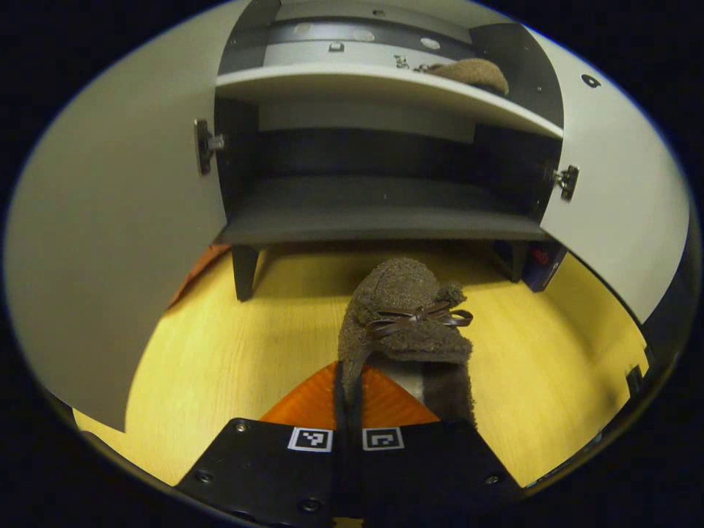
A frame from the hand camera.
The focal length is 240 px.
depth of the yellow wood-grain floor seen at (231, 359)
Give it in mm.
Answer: 217
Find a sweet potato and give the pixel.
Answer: No sweet potato in view
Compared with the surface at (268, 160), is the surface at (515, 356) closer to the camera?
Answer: Yep
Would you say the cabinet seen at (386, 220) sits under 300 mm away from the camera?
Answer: Yep
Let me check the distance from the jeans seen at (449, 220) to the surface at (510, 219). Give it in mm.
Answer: Not in frame
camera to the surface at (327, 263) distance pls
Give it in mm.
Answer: 378
